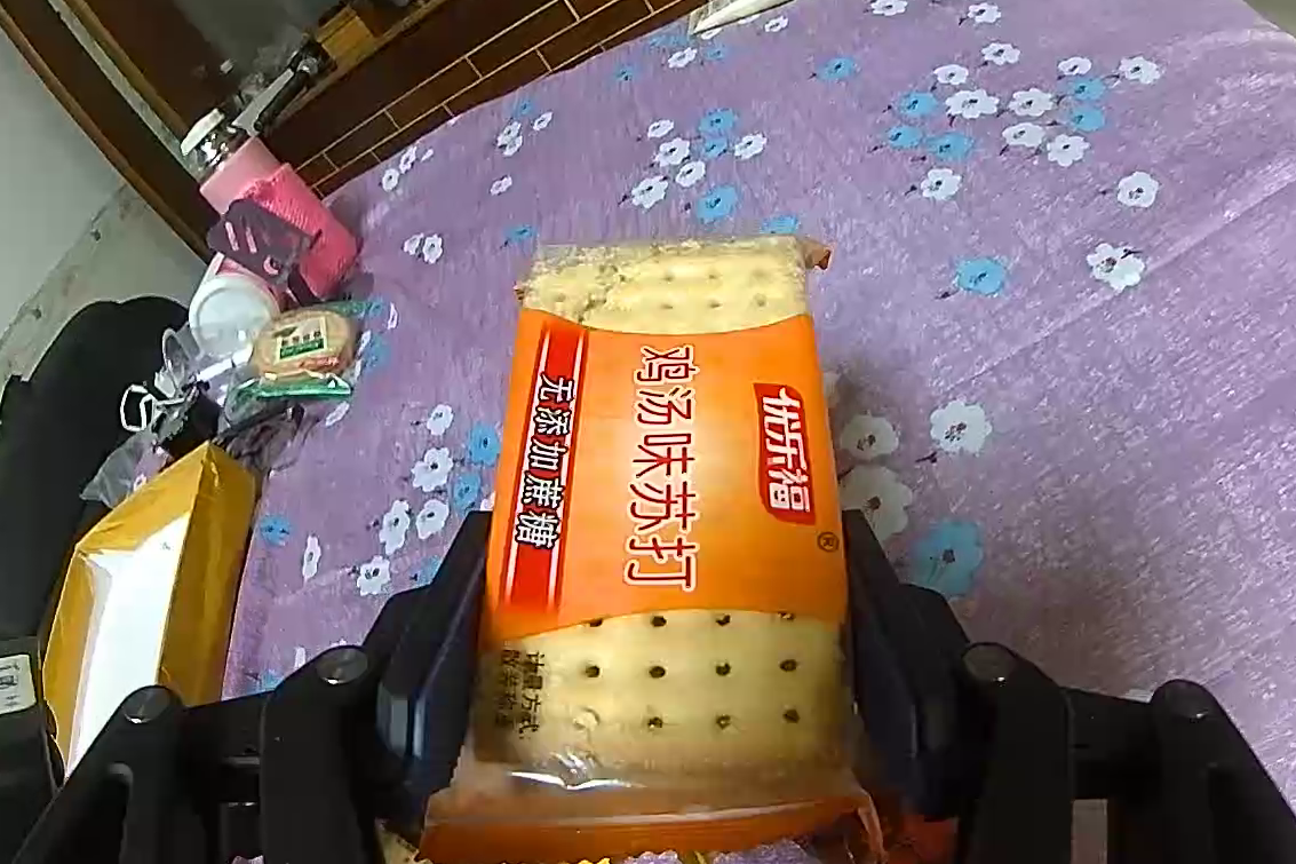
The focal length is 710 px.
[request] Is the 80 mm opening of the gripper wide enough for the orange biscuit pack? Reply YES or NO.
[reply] YES
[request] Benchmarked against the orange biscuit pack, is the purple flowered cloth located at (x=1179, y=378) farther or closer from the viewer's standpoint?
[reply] farther
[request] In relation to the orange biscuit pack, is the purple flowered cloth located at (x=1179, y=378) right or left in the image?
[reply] right
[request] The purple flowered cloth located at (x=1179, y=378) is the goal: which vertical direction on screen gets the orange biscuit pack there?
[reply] up
